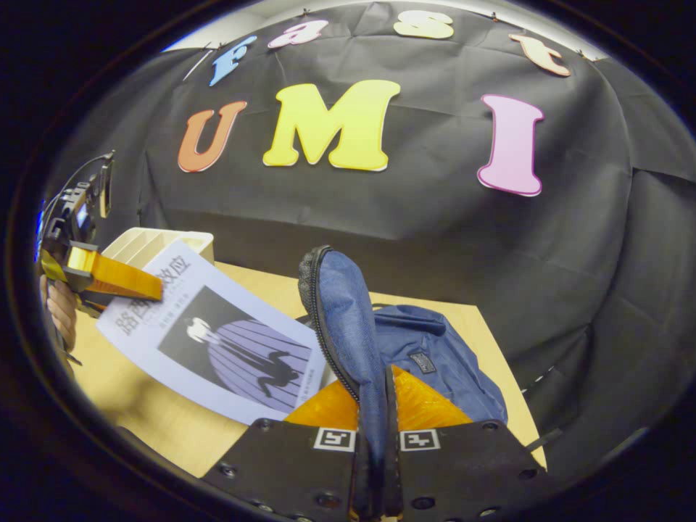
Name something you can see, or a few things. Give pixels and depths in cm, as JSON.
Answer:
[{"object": "open blue schoolbag", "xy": [438, 355], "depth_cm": 31.3}]

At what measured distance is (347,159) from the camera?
53.3 centimetres

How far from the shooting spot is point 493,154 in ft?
1.311

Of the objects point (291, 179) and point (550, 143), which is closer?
point (550, 143)

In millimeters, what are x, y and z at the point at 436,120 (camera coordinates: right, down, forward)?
(187, -375, 434)

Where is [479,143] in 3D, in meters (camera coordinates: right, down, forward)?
(0.274, -0.303, 0.407)

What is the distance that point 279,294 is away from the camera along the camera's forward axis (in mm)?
593

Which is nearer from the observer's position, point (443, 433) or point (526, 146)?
point (443, 433)

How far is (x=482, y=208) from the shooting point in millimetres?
461

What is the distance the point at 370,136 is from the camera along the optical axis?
49.8 cm

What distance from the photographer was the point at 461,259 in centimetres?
53.4

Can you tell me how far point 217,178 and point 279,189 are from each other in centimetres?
26.2

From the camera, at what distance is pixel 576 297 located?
0.418 metres

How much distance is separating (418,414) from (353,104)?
0.660 metres

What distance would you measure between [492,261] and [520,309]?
186 mm

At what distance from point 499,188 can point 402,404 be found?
0.516 metres

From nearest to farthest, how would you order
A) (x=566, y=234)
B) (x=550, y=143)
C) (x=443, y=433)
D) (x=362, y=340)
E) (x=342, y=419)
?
1. (x=443, y=433)
2. (x=342, y=419)
3. (x=362, y=340)
4. (x=550, y=143)
5. (x=566, y=234)

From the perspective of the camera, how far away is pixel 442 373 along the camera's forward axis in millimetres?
280
